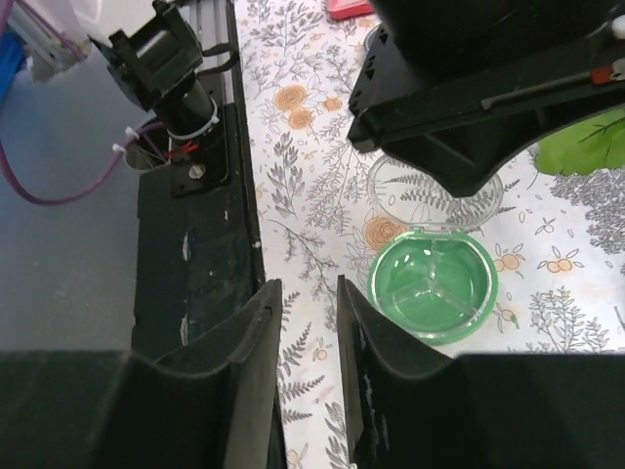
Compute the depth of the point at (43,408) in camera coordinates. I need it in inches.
1.3
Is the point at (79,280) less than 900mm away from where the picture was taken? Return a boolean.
true
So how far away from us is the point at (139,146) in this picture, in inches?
18.9
